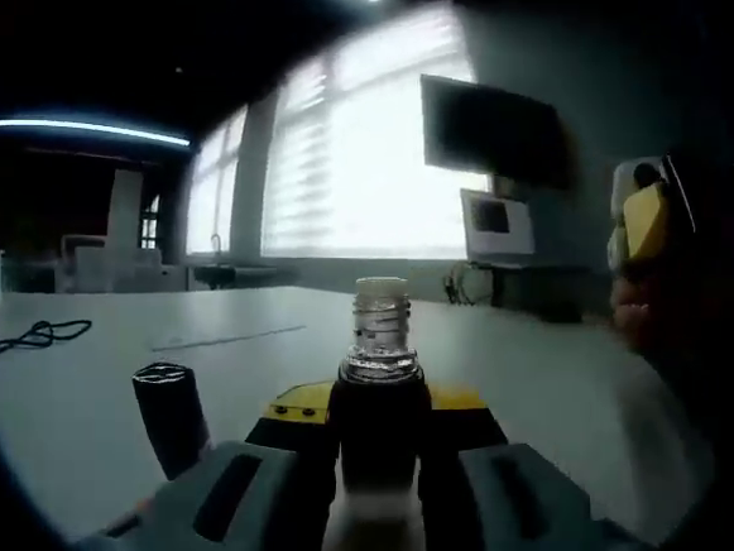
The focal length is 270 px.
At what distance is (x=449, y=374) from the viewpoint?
0.952 feet

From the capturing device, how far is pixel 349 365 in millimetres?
99

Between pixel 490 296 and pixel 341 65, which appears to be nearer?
pixel 490 296

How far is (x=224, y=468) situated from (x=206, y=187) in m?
3.82

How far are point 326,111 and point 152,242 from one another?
4443mm

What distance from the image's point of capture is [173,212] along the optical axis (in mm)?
3867

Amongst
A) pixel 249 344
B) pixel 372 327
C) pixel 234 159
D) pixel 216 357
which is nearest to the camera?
pixel 372 327

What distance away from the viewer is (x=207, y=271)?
1.94 m

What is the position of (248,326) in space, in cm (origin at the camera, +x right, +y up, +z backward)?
(-22.8, -9.9, -47.3)

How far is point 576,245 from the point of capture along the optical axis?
0.81 m

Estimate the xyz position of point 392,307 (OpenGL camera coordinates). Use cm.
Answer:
(0.9, -1.2, -9.8)

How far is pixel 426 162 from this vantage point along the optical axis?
77.8cm

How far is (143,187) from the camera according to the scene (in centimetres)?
348.8

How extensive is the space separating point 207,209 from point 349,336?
330.5 cm

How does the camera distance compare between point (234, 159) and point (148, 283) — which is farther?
point (234, 159)

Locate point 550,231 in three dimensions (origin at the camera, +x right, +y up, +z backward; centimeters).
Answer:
(73.3, 16.8, -87.9)

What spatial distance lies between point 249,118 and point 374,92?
5.815 feet

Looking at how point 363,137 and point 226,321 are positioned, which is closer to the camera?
point 226,321

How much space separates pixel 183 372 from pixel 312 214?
1.74m

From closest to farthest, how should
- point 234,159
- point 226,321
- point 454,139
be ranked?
point 226,321, point 454,139, point 234,159

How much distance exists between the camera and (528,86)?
0.86 m

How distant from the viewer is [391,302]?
0.10 m

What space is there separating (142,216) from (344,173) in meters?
4.57
